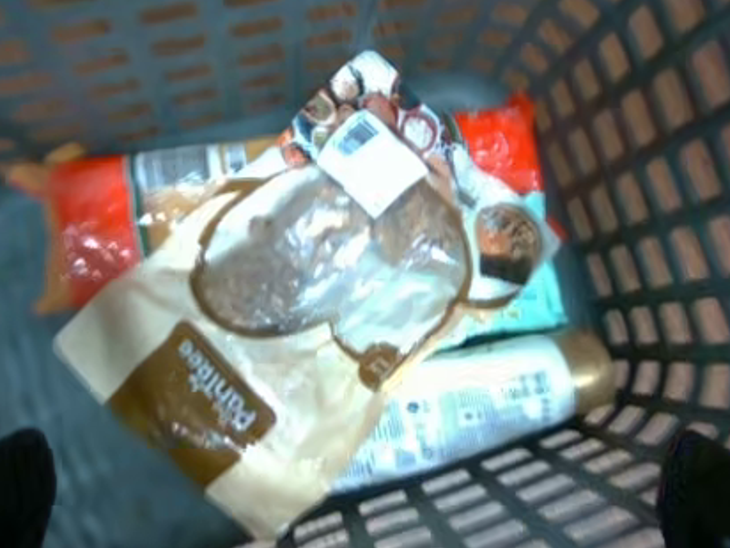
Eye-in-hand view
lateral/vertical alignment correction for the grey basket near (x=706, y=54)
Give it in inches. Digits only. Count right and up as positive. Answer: (+5.9, +1.7)
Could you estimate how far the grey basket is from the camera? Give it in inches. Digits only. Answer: 9.3
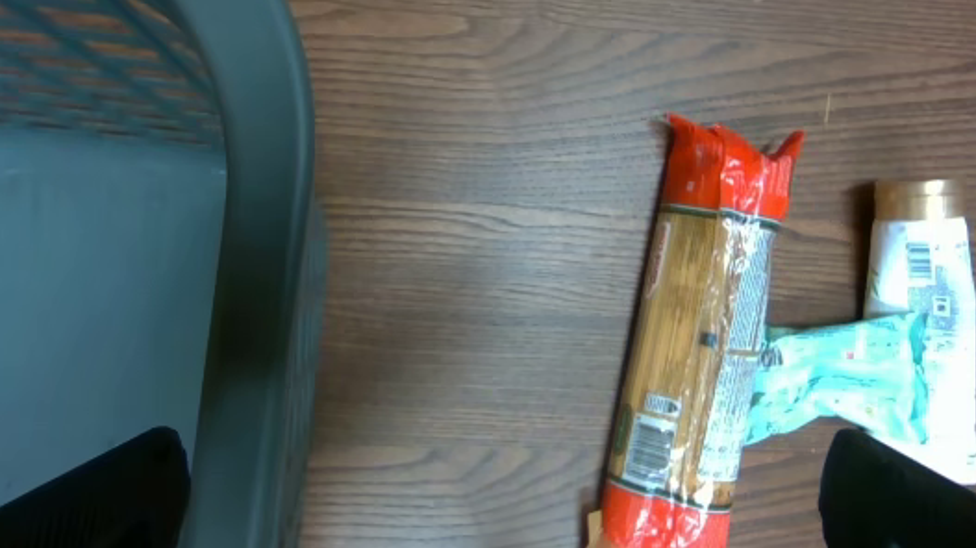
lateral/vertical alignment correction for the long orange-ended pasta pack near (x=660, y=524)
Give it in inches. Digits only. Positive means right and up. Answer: (+4.1, -9.8)
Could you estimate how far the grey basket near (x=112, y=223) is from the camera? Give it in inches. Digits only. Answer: 14.0
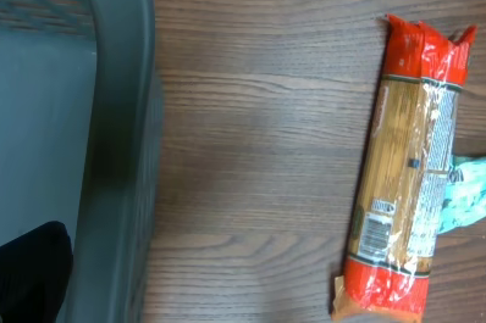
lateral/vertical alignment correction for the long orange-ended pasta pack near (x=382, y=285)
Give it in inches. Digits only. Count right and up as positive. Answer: (+4.1, -9.8)
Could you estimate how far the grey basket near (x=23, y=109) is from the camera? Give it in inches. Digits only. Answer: 14.3
